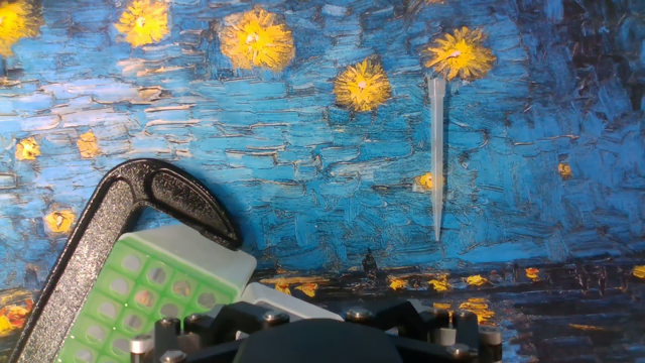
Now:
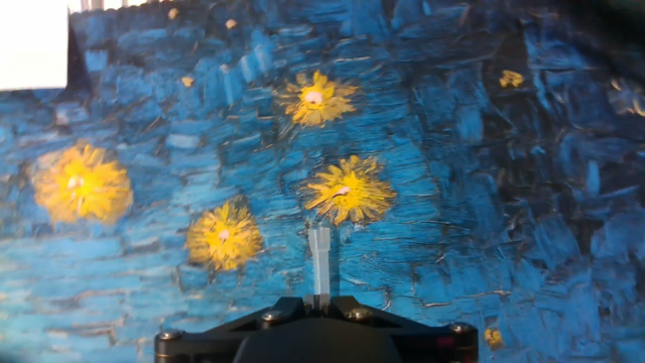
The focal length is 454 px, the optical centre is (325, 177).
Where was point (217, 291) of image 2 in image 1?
[355, 127]
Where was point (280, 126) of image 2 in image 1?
[409, 1]
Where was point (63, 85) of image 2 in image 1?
out of view
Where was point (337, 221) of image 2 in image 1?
[449, 77]
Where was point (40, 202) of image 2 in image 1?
[225, 52]
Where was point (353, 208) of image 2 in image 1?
[462, 67]
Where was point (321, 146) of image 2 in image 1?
[440, 18]
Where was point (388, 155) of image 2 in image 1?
[491, 28]
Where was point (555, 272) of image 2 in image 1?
[613, 123]
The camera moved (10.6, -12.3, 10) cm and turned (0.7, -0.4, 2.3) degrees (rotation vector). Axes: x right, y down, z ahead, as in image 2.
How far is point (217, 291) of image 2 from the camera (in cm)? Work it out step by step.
In image 1: (355, 127)
Lens distortion: small
Corrected for the turn = (355, 127) rotated by (-0.7, 0.4, -2.3) degrees = (356, 131)
Shift in y = 131 - 291 = -160 px
Pixels from centre = 131 - 177 = -46 px
Depth = (focal length · move down - pixels from centre · move ahead) / shift = (454 · (-12.3) - (-46) · 10) / (-160) = (-5584.2 - (-460)) / (-160) = -5124.2 / (-160) = 32.0 cm
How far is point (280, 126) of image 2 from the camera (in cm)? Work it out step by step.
In image 1: (409, 1)
Lens distortion: small
Corrected for the turn = (409, 1) rotated by (-0.7, 0.4, -2.3) degrees = (405, 4)
Shift in x = 405 - 280 = 125 px
Pixels from centre = 405 - 325 = 80 px
Depth = (focal length · move right - pixels from centre · move ahead) / shift = (454 · 10.6 - 80 · 10) / 125 = (4812.4 - 800) / 125 = 4012.4 / 125 = 32.1 cm
